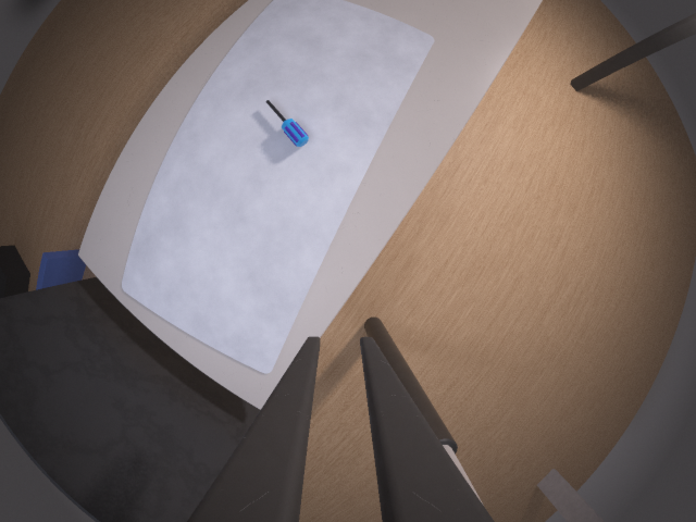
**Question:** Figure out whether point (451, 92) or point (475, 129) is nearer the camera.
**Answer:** point (451, 92)

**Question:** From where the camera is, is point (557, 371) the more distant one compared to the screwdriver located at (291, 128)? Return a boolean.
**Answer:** True

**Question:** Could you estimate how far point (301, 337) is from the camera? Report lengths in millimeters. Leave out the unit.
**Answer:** 414

